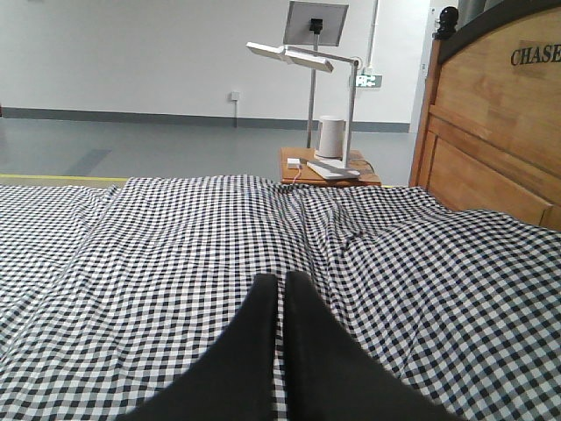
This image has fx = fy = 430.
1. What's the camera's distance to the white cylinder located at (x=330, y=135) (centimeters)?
193.3 cm
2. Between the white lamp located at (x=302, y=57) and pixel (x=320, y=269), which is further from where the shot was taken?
the white lamp located at (x=302, y=57)
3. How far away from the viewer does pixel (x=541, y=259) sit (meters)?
0.707 m
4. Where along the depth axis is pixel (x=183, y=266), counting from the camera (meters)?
0.888 m
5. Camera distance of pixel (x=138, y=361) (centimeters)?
67.6 cm
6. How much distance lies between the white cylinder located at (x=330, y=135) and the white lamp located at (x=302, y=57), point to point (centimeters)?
54.8 cm
